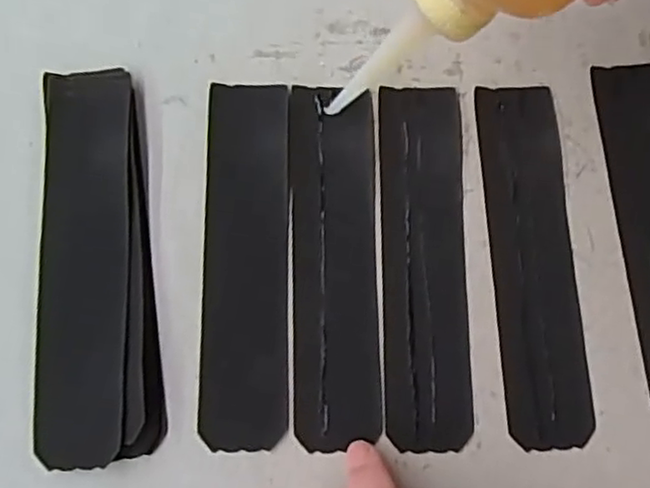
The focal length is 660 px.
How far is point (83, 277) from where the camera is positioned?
0.832 ft

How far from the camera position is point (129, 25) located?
277 millimetres

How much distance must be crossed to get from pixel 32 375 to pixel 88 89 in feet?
0.366

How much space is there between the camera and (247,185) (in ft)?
0.860

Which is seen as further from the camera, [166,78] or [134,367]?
[166,78]

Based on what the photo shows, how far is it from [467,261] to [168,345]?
11.7cm

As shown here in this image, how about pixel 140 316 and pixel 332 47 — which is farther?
pixel 332 47

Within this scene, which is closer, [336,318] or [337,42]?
[336,318]

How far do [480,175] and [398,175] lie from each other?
0.032 m

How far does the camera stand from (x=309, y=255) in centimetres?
25.5

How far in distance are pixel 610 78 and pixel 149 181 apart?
0.191 meters

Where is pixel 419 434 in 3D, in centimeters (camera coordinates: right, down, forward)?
(3.4, 6.9, 24.0)

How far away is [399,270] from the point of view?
252 mm

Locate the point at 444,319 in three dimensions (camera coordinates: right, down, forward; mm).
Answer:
(45, 28, 247)

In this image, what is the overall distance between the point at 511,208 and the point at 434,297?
4.8cm

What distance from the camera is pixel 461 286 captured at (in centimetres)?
24.9

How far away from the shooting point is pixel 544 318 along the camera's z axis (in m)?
0.248

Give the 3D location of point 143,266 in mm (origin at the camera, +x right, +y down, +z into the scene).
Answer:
(-68, 8, 255)

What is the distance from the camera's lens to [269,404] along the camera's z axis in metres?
0.244

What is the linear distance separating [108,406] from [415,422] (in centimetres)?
11.0

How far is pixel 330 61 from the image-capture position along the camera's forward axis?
273 mm
